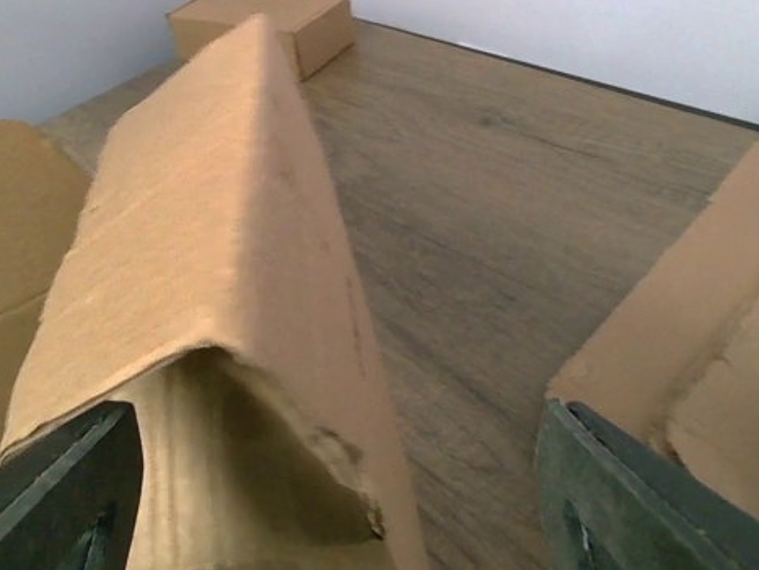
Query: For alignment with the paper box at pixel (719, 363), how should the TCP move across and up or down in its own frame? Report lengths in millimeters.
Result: Right 182 mm, then down 121 mm.
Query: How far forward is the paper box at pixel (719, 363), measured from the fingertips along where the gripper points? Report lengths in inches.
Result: 6.7 in.
